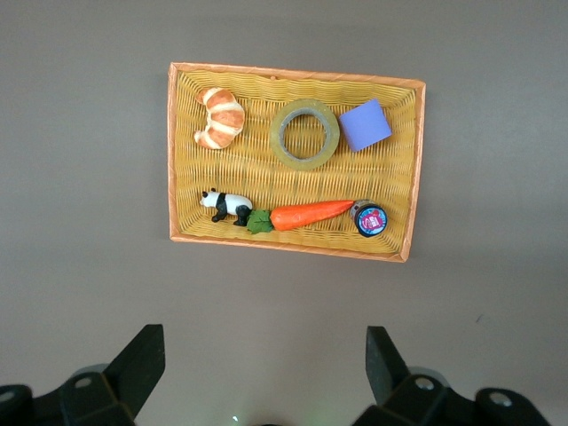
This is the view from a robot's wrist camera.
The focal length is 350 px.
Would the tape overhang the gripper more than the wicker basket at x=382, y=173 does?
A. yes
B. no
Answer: B
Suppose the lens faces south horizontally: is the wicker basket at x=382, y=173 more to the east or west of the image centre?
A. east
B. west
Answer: B
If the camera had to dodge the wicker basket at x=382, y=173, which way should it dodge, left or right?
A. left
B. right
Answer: A
